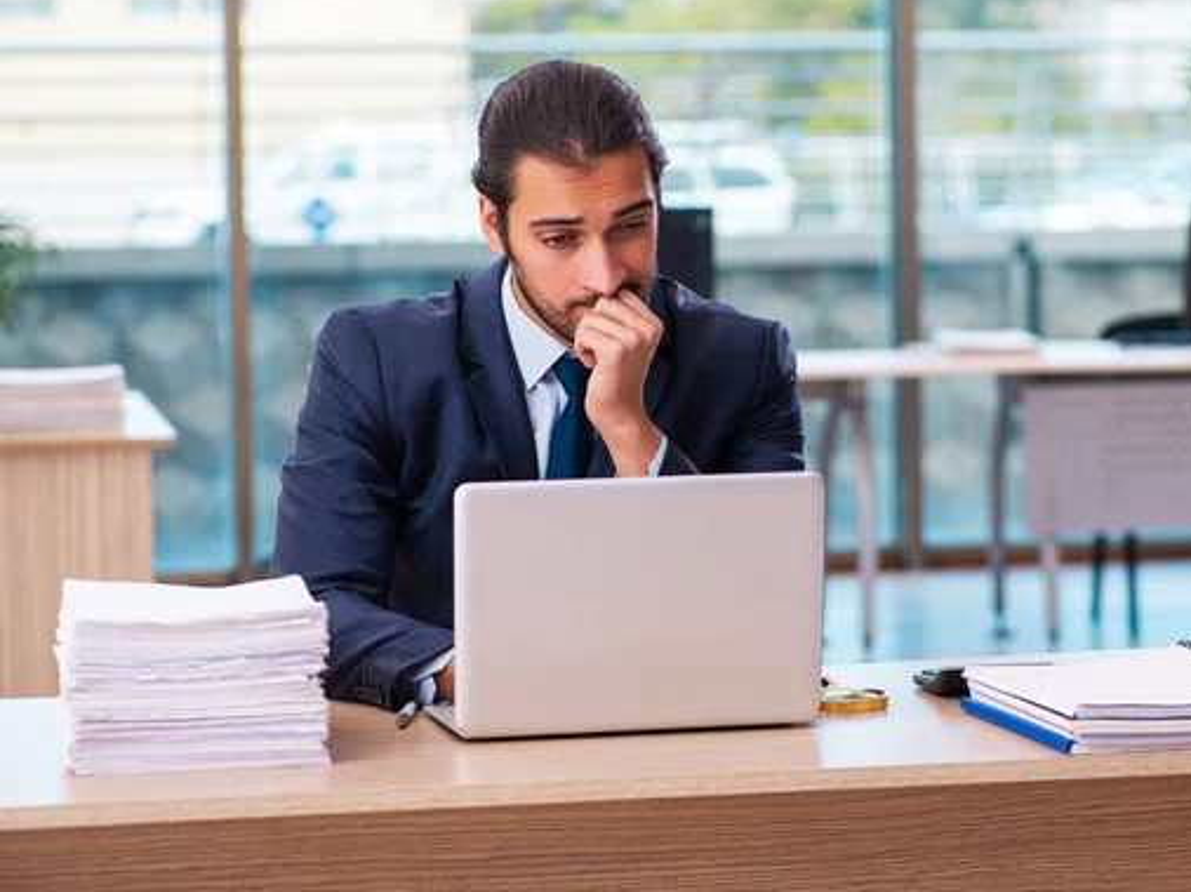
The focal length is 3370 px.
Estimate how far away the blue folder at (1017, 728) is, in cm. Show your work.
Endpoints: (959, 700), (1073, 747)
Real span: about 11.0 cm
Span in the image = sqrt((1073 - 959)^2 + (747 - 700)^2) = 123 px
Depth = focal length * real span / span in the image = 3370 * 11.0 / 123 = 301.4 cm
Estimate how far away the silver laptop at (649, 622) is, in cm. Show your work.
Endpoints: (454, 612), (823, 599)
Real span: about 31.3 cm
Span in the image = sqrt((823 - 454)^2 + (612 - 599)^2) = 369 px
Depth = focal length * real span / span in the image = 3370 * 31.3 / 369 = 285.9 cm
